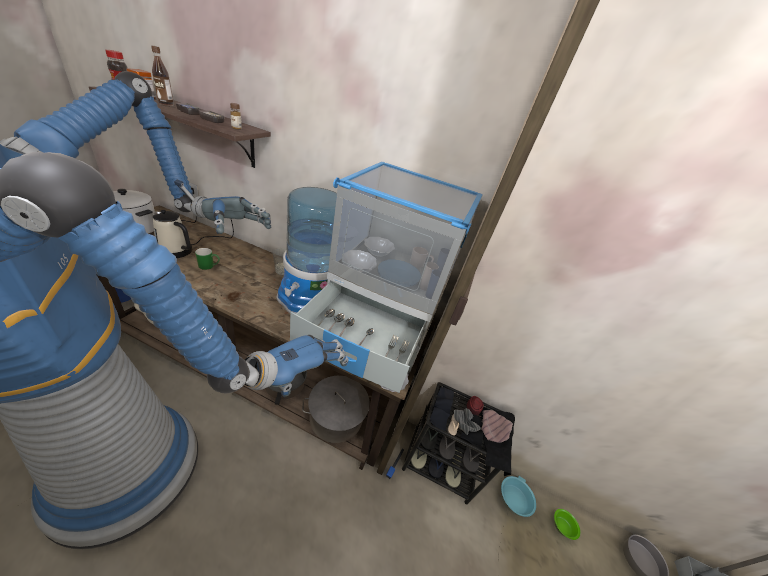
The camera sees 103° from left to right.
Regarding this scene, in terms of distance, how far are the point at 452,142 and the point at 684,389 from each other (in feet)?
4.56

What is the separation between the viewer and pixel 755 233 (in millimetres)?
929

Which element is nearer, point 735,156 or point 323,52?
point 735,156

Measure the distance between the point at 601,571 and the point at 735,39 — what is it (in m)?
2.29

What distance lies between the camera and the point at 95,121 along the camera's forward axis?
1000 millimetres

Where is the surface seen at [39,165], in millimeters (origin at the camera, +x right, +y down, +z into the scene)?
(-411, -146, 362)

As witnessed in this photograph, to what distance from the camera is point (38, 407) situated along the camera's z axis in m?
0.92

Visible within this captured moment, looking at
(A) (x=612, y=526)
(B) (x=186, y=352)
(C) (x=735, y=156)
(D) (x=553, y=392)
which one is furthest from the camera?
(A) (x=612, y=526)

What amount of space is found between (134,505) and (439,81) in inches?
83.52

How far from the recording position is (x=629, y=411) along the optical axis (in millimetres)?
1389

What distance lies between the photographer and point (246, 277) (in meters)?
1.69

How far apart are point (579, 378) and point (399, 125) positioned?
54.83 inches

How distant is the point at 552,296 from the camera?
1260 mm

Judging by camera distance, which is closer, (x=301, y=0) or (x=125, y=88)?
(x=125, y=88)

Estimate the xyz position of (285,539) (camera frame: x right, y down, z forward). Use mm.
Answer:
(-468, 1195, 1442)

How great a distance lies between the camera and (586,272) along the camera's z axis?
116.5 centimetres

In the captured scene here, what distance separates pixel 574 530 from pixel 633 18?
2.30m

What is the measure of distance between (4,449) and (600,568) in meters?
3.10

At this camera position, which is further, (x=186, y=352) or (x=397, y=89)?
(x=397, y=89)

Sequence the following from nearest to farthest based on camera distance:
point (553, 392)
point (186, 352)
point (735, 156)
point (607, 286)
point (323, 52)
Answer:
point (186, 352), point (735, 156), point (607, 286), point (323, 52), point (553, 392)

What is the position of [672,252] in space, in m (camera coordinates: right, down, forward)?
(0.979, -0.120, 1.031)

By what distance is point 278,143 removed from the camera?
1.54 metres

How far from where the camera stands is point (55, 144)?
91.9cm
